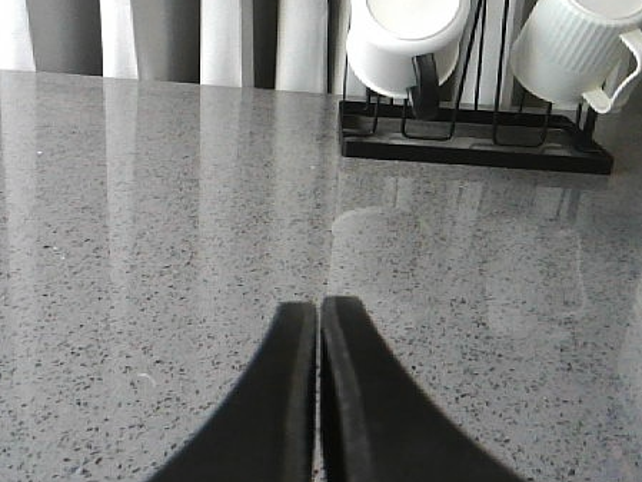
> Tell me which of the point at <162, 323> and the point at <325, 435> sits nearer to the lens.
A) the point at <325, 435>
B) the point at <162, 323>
A
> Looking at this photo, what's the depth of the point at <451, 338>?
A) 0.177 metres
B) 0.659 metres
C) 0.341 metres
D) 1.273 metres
C
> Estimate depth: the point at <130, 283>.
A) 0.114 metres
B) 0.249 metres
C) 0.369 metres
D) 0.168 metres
C
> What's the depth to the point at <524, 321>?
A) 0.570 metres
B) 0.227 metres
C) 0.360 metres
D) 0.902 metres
C
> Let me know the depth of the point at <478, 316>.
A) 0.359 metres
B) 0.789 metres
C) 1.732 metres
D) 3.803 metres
A
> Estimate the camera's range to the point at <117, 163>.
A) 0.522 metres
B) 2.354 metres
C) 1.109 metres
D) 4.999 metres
A
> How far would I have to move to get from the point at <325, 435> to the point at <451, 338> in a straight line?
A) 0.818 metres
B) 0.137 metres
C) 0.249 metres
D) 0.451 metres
C
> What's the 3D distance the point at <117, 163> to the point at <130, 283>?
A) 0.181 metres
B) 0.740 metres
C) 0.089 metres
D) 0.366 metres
A
